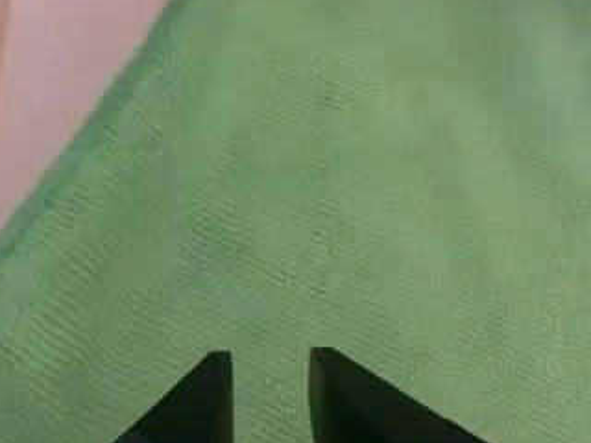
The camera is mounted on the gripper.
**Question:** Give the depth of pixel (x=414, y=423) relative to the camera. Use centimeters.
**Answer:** ~7.5 centimeters

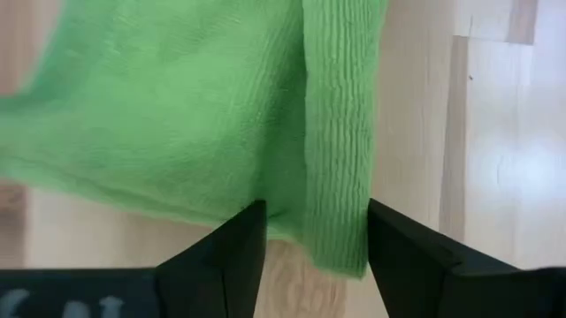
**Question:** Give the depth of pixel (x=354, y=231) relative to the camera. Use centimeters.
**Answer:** ~10.4 centimeters

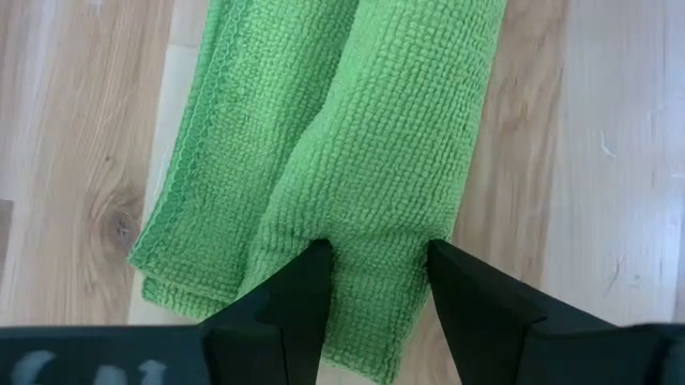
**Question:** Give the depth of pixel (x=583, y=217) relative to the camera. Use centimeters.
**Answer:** ~10.6 centimeters

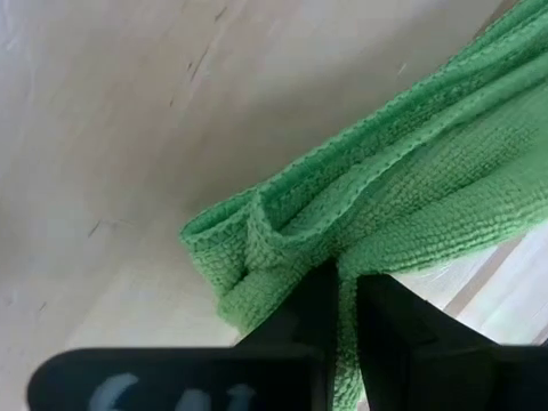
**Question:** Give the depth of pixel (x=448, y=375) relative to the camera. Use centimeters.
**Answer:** ~4.3 centimeters

